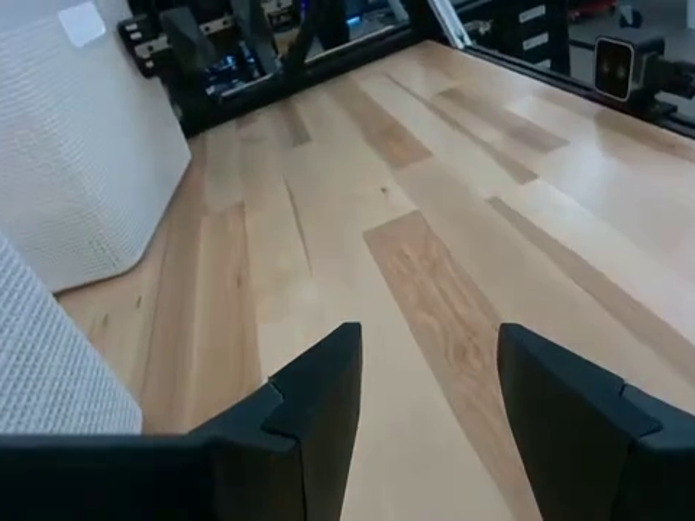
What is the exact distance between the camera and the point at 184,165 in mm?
600

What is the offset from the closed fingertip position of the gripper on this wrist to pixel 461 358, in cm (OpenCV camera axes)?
(3.8, 2.9, 12.6)

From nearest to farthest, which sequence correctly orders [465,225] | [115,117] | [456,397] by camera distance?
[456,397] < [465,225] < [115,117]

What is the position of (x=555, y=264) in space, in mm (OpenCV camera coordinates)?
(117, 2, 255)

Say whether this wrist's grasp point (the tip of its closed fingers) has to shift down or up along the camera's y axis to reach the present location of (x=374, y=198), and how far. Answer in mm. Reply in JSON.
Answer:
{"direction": "up", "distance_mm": 69}

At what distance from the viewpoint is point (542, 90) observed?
41.3 cm

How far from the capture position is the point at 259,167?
51.4 cm

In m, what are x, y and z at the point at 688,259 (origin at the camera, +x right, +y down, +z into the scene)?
(0.175, 0.000, 0.224)

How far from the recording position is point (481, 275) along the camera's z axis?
269mm

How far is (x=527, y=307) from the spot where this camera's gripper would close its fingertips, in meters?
0.152

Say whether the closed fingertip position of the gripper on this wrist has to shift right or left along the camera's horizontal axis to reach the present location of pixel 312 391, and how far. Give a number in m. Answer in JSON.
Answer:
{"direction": "left", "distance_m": 0.025}

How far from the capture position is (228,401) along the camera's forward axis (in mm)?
273

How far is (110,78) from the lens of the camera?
1.571ft

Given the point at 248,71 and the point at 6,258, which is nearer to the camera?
the point at 6,258

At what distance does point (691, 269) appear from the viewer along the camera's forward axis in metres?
0.219

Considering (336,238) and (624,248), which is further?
(336,238)

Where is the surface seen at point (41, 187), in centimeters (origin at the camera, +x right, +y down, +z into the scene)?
(-25.0, -6.0, 40.6)

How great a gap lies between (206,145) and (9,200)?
0.274m

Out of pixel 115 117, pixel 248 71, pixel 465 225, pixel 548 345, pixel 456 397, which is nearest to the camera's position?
pixel 548 345

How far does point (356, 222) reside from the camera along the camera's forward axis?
358 mm

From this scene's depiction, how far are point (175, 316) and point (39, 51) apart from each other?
237 mm

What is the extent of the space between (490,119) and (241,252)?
0.795ft

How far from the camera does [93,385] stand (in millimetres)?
234

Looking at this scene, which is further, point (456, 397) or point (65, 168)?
point (65, 168)

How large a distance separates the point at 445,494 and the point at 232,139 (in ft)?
1.754

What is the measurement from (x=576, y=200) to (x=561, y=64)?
2.048 feet

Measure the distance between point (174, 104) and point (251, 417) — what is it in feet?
2.438
